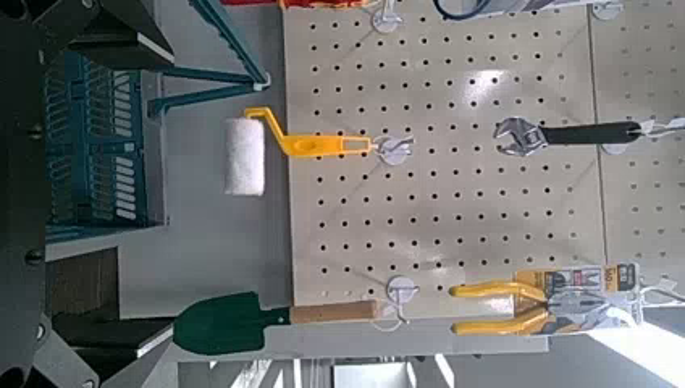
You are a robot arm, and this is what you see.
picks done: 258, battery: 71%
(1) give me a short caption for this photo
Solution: hand tools hanging on a pegboard
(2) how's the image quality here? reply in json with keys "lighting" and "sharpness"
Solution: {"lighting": "fairly even, with some glare on the board", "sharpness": "a bit soft and low-res"}
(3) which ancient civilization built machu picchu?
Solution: machu picchu was built by the inca.
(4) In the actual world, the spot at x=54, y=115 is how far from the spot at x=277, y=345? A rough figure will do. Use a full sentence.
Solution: The direct distance between the spot at x=54, y=115 and the spot at x=277, y=345 works out to 0.37 metres.
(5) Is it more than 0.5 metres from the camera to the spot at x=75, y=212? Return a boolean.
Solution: False
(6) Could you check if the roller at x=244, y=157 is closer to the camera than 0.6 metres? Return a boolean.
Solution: True
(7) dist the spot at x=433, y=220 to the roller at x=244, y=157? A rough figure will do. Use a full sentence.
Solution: The 3D distance between the spot at x=433, y=220 and the roller at x=244, y=157 comes to 0.24 metres.
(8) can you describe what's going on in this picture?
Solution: a bunch of hand tools are hanging on a beige pegboard, and the view looks turned on its side. there's a small paint roller, a garden trowel, an adjustable wrench and some pliers. a teal plastic basket sits off to the left, with dark gripper parts along the edge.
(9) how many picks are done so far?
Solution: 258 picks
